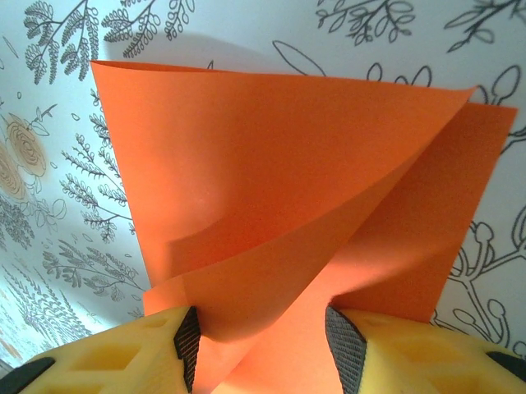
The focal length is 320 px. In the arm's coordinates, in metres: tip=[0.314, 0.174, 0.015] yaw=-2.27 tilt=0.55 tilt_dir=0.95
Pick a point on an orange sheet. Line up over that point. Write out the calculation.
Orange sheet: pixel (288, 194)
Going straight down, the gripper lands at: (269, 318)
Gap right in the image ≈ 0.003 m
Gap up in the image ≈ 0.039 m
Image right, in the arm's axes = (cos(yaw), sin(yaw)) = (cos(-2.27), sin(-2.27)) = (-0.644, -0.765)
Image up, in the arm's axes = (-sin(yaw), cos(yaw)) = (0.765, -0.644)
Move = gap right · image right + gap up · image up = 0.003 · (-0.644, -0.765) + 0.039 · (0.765, -0.644) = (0.028, -0.027) m
Goal = tip + move = (0.314, 0.174) + (0.028, -0.027) = (0.342, 0.147) m
Length of the move = √(0.028² + (-0.027)²) = 0.039 m
Lined up already (within 0.02 m)? 0.039 ≥ 0.02, so no
